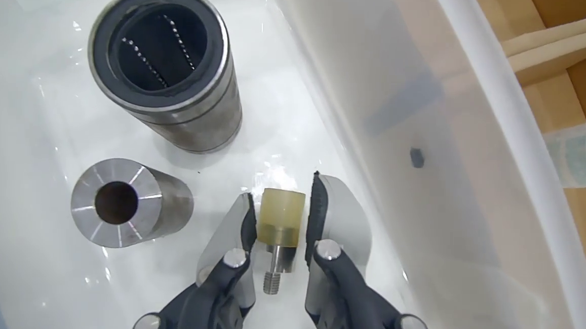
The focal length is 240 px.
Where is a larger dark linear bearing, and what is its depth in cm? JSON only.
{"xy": [159, 45], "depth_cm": 10.3}
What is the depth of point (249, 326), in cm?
15.2
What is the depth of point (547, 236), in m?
0.073
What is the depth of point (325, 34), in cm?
14.9
